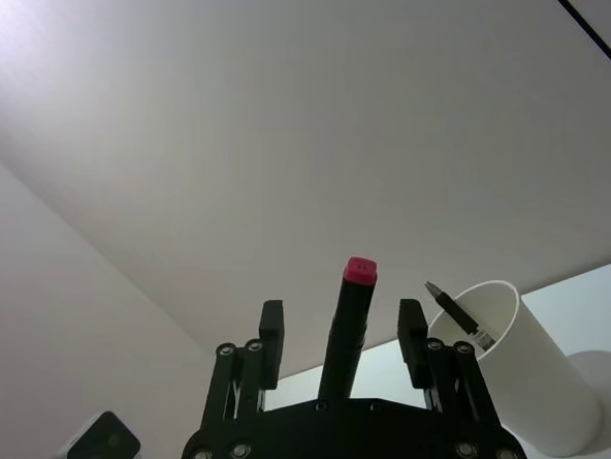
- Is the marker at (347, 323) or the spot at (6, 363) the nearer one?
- The marker at (347, 323)
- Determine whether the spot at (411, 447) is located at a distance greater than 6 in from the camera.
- No
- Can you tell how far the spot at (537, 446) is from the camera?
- ~11.7 in
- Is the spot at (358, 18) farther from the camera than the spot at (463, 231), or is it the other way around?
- The spot at (463, 231)
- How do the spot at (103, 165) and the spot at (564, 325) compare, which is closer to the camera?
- The spot at (564, 325)
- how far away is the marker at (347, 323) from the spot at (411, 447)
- ~2.3 in
